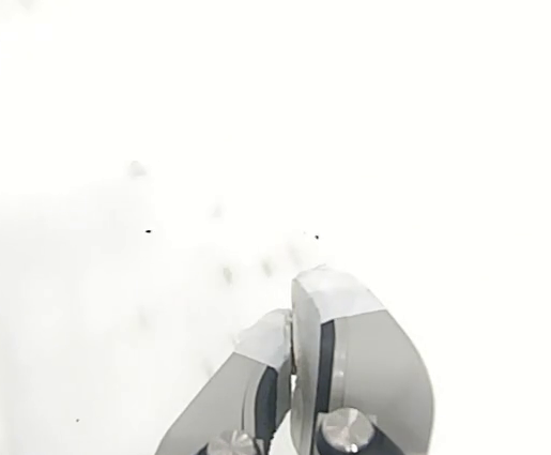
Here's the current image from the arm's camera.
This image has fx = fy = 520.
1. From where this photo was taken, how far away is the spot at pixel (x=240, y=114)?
9.9 in.
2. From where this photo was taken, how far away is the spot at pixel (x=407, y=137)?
9.9 in.
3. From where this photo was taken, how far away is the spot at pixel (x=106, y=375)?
7.7 in.
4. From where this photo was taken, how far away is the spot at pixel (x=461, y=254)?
8.9 in.
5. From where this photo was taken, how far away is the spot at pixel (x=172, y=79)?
10.1 in.
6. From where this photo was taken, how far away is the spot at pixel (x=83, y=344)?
7.9 in.
